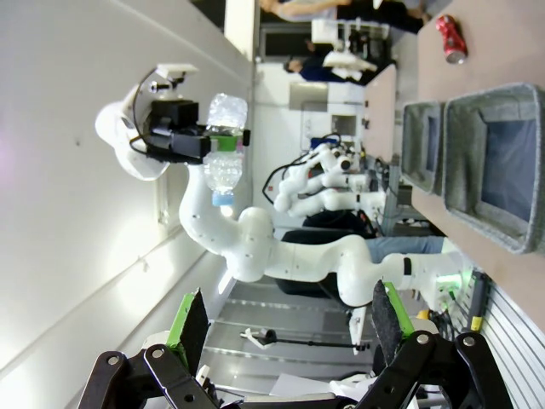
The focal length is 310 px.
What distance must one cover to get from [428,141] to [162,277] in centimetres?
265.9

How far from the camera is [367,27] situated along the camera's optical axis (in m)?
4.157

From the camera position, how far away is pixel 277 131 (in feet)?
18.651

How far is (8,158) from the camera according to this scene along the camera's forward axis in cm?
120.8

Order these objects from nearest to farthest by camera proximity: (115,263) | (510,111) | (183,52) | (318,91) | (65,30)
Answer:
(510,111) → (65,30) → (115,263) → (183,52) → (318,91)

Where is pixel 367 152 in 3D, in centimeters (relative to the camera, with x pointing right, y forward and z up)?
(76.8, 236.3, 46.0)

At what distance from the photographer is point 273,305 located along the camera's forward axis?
4660mm

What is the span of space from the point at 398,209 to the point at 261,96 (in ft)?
14.471

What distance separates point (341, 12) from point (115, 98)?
7.240 ft

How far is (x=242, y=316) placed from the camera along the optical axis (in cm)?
449.3

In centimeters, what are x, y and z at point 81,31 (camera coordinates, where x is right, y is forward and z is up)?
(-125.6, 155.1, 119.1)

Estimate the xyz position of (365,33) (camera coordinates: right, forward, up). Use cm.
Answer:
(149.4, 418.3, 277.6)

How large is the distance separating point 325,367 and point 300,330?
27.72 inches

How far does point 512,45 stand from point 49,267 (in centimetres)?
221.2

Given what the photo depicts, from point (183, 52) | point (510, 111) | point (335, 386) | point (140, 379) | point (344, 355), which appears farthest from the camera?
point (344, 355)

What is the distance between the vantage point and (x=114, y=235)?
7.121 ft

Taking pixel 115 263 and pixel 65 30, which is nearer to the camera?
pixel 65 30

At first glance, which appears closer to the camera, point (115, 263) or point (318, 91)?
point (115, 263)

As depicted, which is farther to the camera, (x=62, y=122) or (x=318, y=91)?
(x=318, y=91)

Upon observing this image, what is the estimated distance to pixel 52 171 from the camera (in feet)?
5.066

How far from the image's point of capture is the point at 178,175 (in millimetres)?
3096

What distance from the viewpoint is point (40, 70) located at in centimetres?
131.5

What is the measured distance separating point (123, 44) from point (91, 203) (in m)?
1.253
